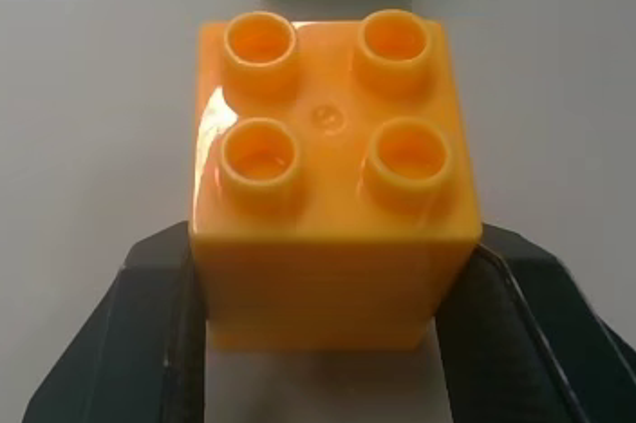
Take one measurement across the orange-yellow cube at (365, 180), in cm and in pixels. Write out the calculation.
Real size ≈ 3.1 cm
Edges: (193, 182), (471, 179)
Apparent size = √((471 − 193)² + (182 − 179)²) = 278 px
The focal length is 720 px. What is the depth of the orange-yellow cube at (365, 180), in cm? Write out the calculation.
Depth = focal length × real size / apparent size = 720 × 3.1 / 278 = 8.0 cm
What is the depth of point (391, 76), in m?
0.08
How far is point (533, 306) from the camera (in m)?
0.07
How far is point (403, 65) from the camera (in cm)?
8.3
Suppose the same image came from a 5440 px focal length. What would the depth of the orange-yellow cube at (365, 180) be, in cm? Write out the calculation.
Depth = focal length × real size / apparent size = 5440 × 3.1 / 278 = 60.7 cm
